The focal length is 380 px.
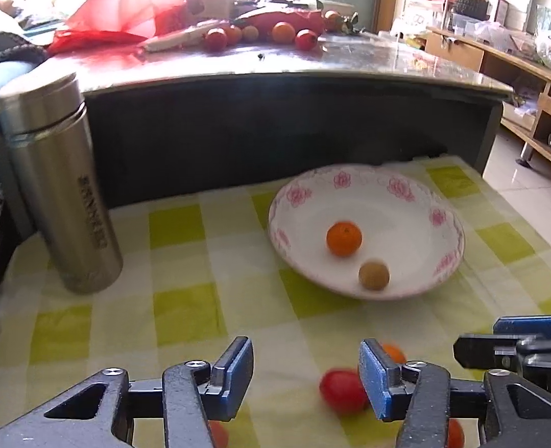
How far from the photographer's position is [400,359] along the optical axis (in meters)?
0.235

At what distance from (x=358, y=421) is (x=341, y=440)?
0.061 ft

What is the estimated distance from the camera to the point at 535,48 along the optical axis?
121.5cm

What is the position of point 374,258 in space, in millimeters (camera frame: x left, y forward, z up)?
(-90, 338, -31)

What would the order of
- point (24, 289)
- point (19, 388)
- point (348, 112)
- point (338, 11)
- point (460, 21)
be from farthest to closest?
1. point (460, 21)
2. point (338, 11)
3. point (348, 112)
4. point (24, 289)
5. point (19, 388)

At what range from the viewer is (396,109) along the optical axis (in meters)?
0.421

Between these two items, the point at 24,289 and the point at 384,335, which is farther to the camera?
the point at 24,289

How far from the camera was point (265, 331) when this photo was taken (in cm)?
28.4

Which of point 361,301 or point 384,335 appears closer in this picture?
point 384,335

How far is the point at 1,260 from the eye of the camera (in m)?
0.327

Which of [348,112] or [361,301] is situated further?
[348,112]

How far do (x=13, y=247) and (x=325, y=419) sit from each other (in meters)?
0.368

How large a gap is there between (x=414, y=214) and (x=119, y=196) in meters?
0.314

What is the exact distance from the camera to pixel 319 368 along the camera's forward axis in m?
0.259

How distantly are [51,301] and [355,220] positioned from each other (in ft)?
0.990

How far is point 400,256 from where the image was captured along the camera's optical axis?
340mm

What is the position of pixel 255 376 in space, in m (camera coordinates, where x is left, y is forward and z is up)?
(0.016, 0.252, -0.106)

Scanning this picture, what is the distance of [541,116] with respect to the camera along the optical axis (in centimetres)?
111.2

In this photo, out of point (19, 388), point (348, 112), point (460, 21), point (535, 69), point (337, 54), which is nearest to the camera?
point (19, 388)

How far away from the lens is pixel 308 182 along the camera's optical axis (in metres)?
0.390

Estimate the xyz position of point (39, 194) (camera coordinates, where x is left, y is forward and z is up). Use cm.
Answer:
(17.4, 24.2, 2.5)

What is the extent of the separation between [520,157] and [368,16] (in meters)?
1.900

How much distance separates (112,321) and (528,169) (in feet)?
4.888
